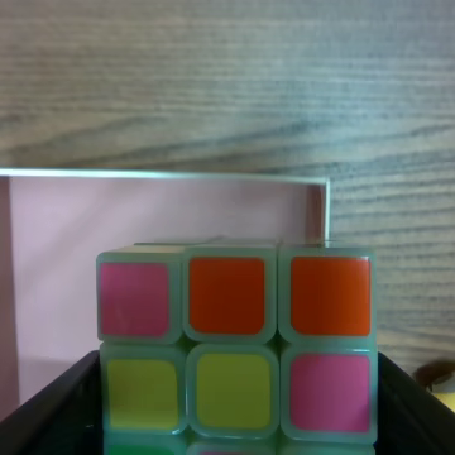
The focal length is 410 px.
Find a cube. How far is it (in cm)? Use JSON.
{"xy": [233, 370], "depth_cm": 8.0}
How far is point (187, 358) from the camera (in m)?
0.081
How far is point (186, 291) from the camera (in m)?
0.081
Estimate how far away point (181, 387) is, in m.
0.081
